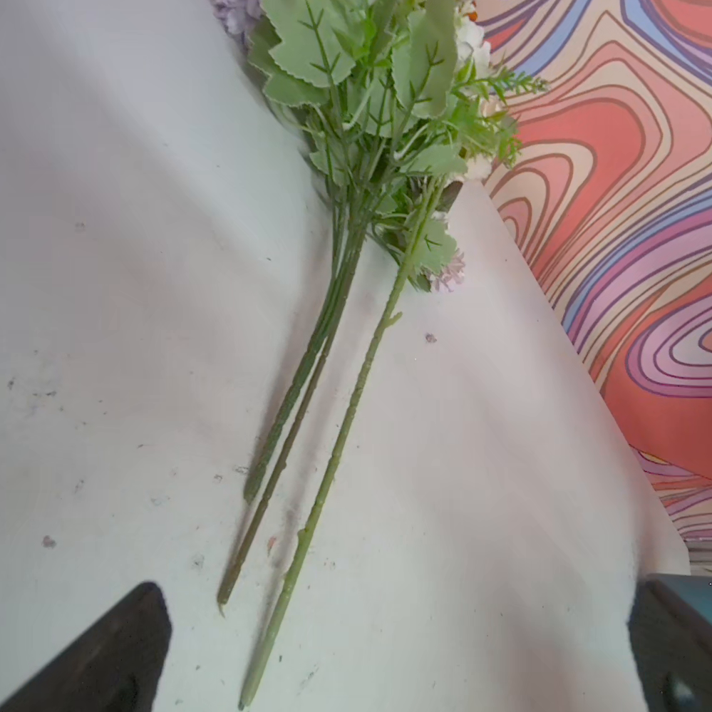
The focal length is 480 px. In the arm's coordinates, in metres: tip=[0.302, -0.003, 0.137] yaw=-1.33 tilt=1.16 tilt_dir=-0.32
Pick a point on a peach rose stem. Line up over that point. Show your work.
Peach rose stem: at (429, 197)
Where the gripper would land: (110, 599)
Offset right in the image ≈ 0.139 m
Offset up in the image ≈ 0.229 m
Image right, in the arm's axes = (cos(yaw), sin(yaw)) = (cos(-1.33), sin(-1.33)) = (0.238, -0.971)
Image up, in the arm's axes = (-sin(yaw), cos(yaw)) = (0.971, 0.238)
Move = offset right * image right + offset up * image up = 0.139 * (0.238, -0.971) + 0.229 * (0.971, 0.238) = (0.255, -0.080) m
Target = tip + move = (0.302, -0.003) + (0.255, -0.080) = (0.557, -0.083) m
Distance to move = sqrt(0.255^2 + (-0.080)^2) = 0.267 m
Lined up to begin with (within 0.02 m)? 0.267 >= 0.02, so no
